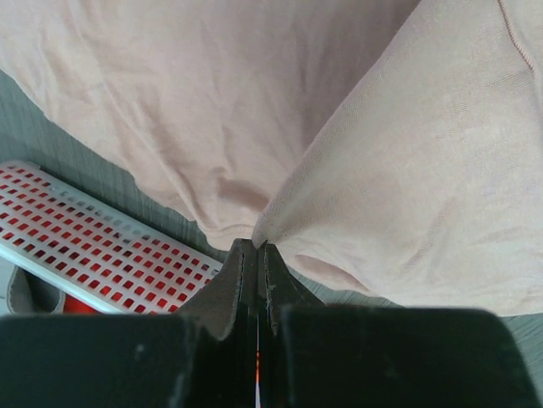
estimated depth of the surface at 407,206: 213 mm
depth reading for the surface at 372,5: 175 mm
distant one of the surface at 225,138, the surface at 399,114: the surface at 225,138
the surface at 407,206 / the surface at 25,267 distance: 270 mm
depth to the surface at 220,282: 97 mm
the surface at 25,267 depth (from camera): 276 mm
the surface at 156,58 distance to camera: 243 mm
